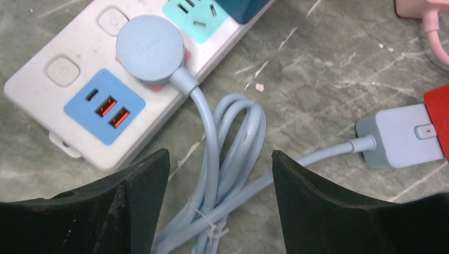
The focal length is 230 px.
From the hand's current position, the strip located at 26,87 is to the left.
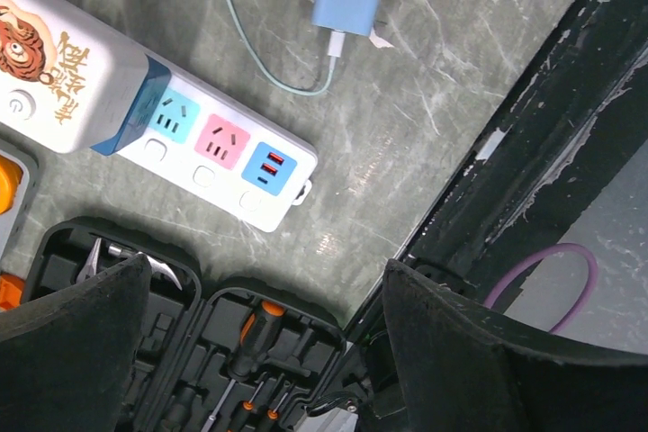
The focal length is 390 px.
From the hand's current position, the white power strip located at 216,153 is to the left.
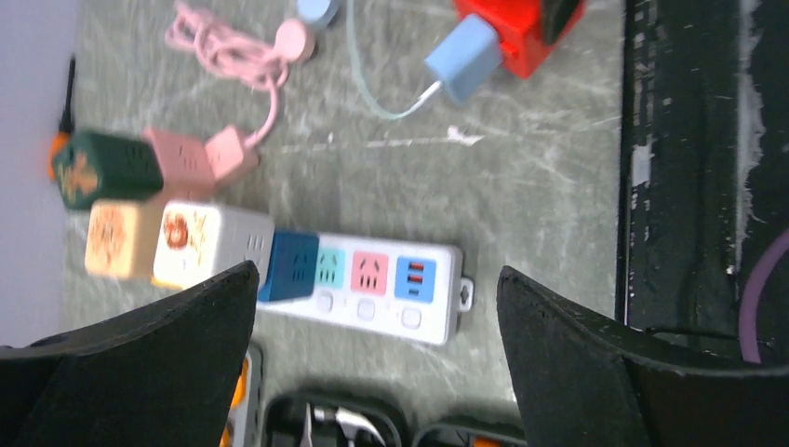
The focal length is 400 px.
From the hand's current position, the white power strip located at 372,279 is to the left.
